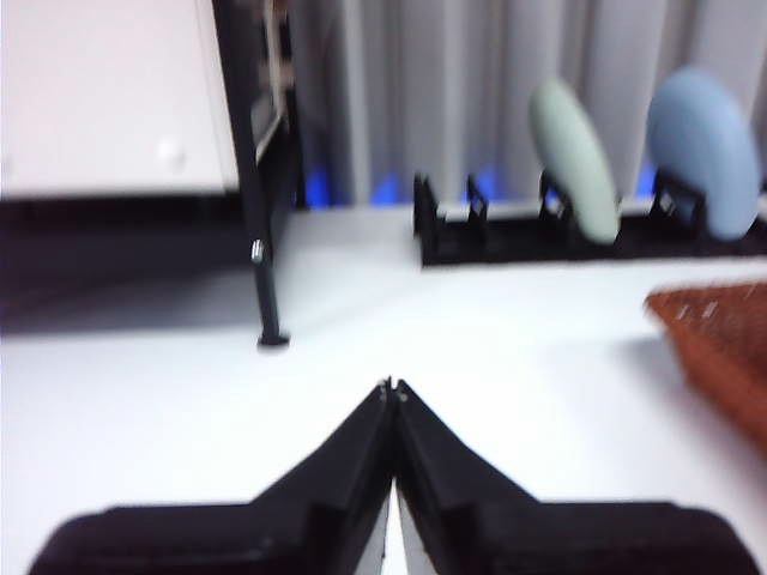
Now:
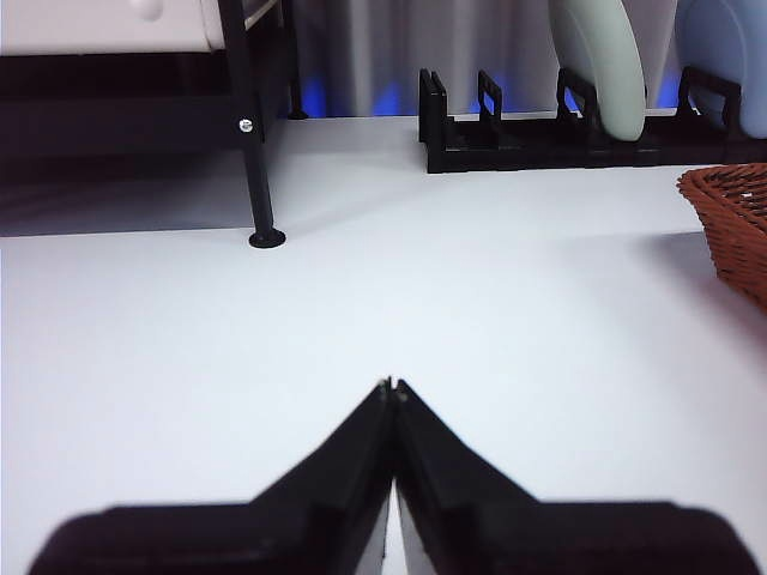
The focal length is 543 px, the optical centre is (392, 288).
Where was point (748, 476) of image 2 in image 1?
out of view
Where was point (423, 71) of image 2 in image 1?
[417, 176]
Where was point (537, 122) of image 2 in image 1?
[521, 222]
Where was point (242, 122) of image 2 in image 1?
[254, 246]
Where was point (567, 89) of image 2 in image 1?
[549, 189]
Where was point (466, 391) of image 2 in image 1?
hidden
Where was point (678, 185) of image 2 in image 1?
[645, 301]
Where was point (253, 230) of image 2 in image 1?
[261, 333]
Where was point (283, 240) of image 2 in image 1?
[288, 343]
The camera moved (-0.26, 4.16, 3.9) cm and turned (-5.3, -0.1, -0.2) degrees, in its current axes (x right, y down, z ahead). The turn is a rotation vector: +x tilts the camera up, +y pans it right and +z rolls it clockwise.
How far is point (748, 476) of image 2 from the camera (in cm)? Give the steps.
Same point in image 1: out of view, so can't triangulate
Estimated depth: about 23.9 cm
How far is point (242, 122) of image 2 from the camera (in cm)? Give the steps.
Same point in image 1: (254, 246)
Lens distortion: small
Without the rotation = (254, 246) rotated by (5.3, 0.1, 0.2) degrees = (254, 195)
Shift in y = 195 - 122 = 73 px
Pixels from centre = 195 - 288 = -93 px
Depth = (focal length * move down - pixels from centre * move ahead) / shift = (543 * 4.16 - (-93) * 3.9) / 73 = (2258.88 - (-362.7)) / 73 = 2621.58 / 73 = 35.9 cm
